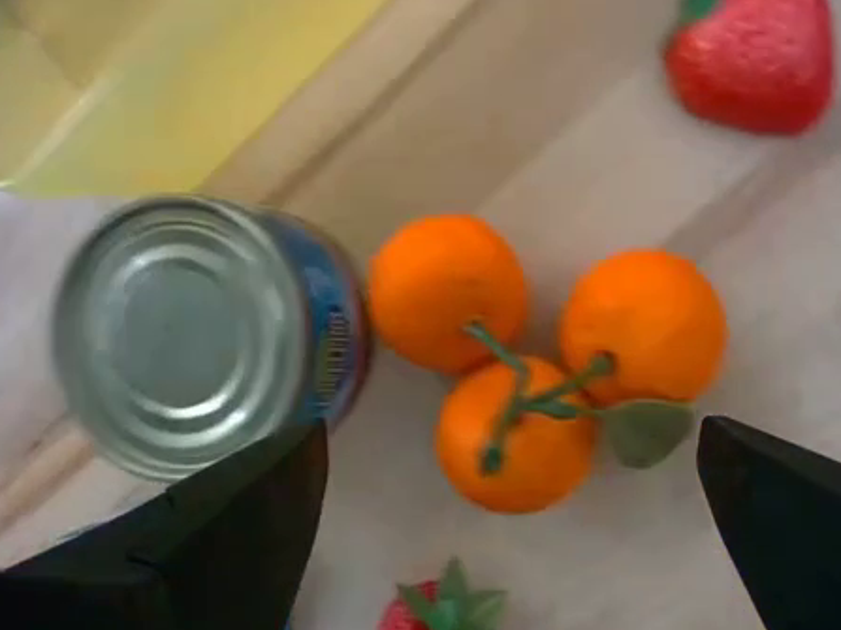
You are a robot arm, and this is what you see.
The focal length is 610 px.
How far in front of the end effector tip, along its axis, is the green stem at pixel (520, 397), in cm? Around 3.5 cm
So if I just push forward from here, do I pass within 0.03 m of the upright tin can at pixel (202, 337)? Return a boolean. False
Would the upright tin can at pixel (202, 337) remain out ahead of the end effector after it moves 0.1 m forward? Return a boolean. False
